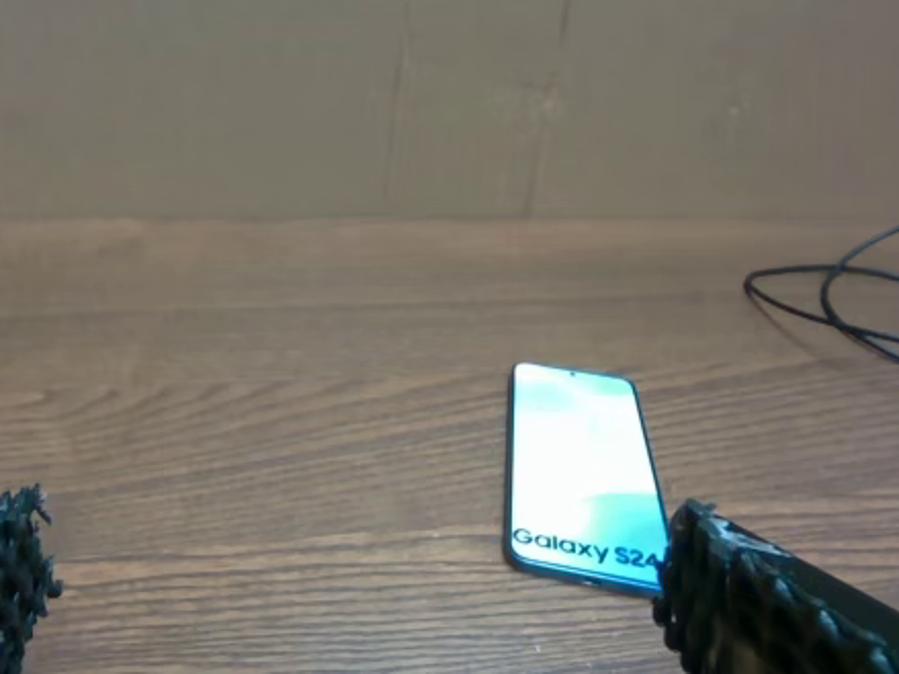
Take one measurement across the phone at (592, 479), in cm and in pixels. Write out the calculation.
True size ≈ 7.6 cm
Endpoints: (506, 476), (657, 482)
Apparent size = √((657 - 506)² + (482 - 476)²) = 151 px
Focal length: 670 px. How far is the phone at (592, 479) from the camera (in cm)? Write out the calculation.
Depth = focal length · true size / apparent size = 670 · 7.6 / 151 = 33.7 cm
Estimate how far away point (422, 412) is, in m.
0.385
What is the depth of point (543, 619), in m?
0.274
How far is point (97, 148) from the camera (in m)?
0.563
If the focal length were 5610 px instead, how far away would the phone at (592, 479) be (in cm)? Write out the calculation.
Depth = focal length · true size / apparent size = 5610 · 7.6 / 151 = 282.4 cm
